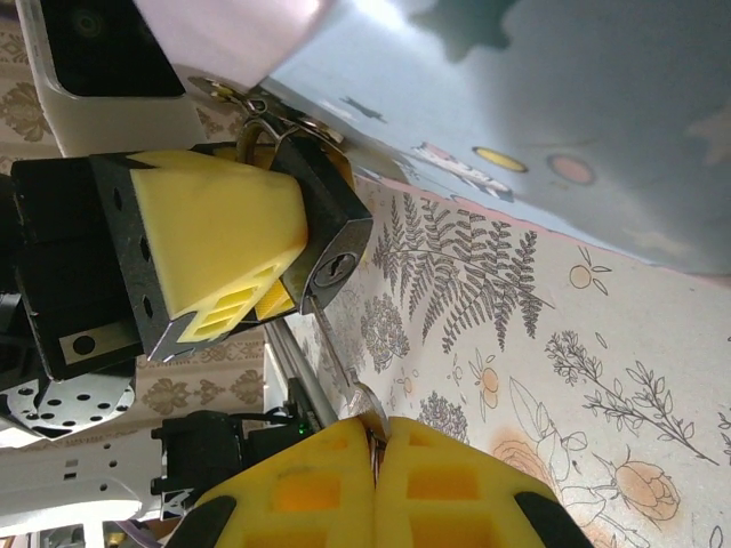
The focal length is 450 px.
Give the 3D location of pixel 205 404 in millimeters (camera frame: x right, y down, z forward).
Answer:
(-277, 222, 751)

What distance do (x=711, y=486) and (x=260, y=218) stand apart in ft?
0.427

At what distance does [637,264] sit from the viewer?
5.06 inches

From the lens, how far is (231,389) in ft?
2.492

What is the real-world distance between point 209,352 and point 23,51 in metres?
0.466

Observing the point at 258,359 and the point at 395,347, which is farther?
the point at 258,359

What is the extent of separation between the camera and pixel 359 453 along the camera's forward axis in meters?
0.075

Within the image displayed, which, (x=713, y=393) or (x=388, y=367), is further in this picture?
(x=388, y=367)

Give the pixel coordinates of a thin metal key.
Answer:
(344, 360)

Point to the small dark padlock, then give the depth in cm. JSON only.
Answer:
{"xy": [329, 224], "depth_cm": 9.6}

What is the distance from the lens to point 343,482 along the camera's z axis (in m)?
0.068

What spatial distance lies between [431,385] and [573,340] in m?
0.105

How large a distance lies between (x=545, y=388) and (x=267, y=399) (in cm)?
63.9

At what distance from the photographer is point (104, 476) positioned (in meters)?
0.363

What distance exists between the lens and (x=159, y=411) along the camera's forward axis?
0.726 m

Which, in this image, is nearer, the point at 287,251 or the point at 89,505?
the point at 287,251

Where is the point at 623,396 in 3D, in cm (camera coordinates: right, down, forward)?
(7.7, 3.7, 13.4)

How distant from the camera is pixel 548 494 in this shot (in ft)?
0.207

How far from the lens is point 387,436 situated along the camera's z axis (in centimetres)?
8.1
